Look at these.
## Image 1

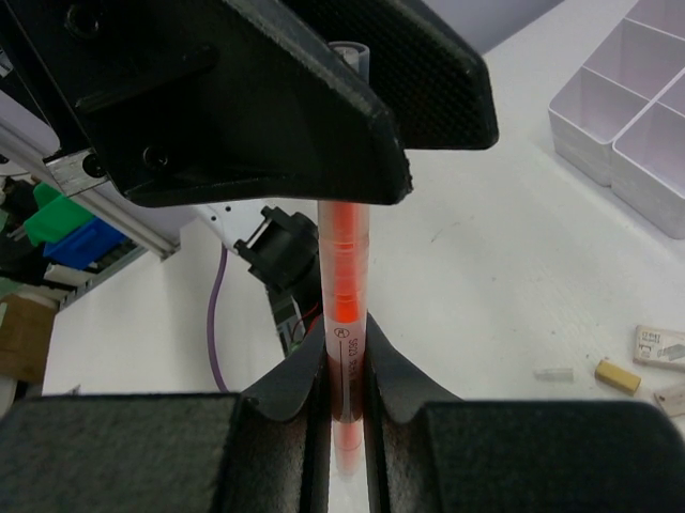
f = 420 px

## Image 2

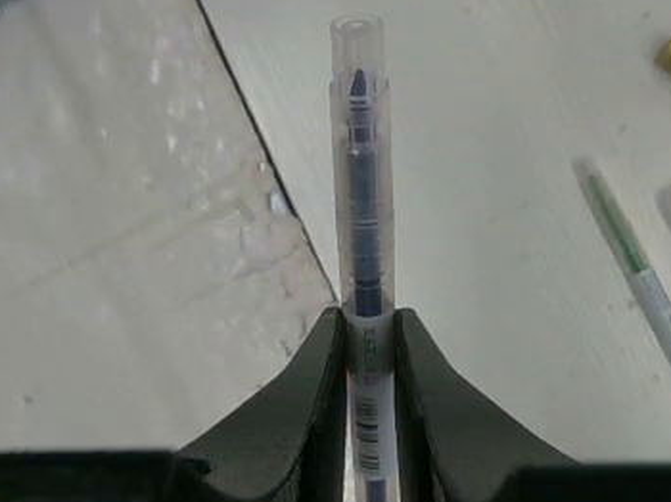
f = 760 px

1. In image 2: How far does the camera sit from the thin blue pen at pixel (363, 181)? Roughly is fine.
~0.12 m.
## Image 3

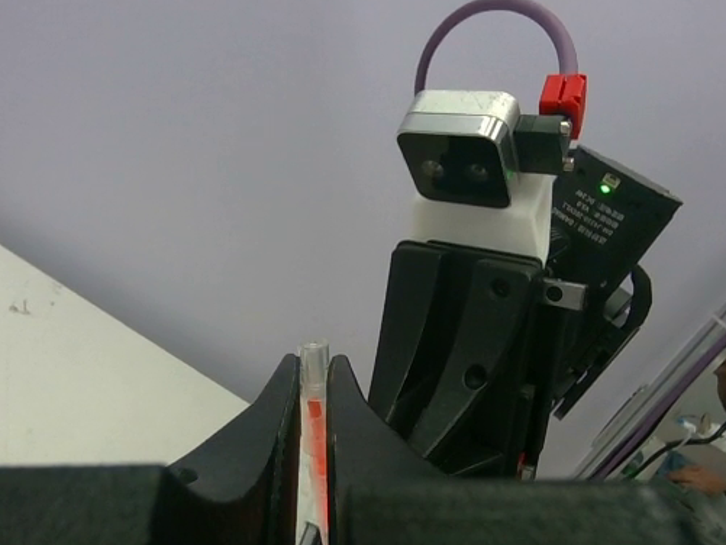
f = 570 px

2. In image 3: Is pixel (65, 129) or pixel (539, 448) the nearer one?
Pixel (539, 448).
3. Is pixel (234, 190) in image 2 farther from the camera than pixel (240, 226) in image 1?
No.
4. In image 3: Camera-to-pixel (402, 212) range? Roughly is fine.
~0.73 m.
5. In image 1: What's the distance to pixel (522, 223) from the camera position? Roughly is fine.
~0.49 m.
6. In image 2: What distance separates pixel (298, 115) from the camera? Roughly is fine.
~0.34 m.
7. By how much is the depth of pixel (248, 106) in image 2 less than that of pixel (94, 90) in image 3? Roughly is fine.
0.42 m.
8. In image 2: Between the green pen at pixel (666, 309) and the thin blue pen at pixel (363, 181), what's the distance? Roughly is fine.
~0.23 m.
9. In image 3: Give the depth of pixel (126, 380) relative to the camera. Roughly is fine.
~0.69 m.
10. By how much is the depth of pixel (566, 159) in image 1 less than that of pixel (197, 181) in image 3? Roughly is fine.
0.26 m.
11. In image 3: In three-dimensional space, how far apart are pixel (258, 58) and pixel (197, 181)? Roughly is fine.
~0.18 m.
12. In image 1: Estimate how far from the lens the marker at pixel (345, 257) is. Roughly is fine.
~0.08 m.
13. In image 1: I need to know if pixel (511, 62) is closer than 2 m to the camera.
Yes.
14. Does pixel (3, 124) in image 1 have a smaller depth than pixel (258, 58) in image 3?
Yes.
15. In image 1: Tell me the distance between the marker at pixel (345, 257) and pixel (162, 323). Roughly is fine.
~0.69 m.
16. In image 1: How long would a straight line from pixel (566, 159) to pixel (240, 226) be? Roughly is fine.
~0.39 m.
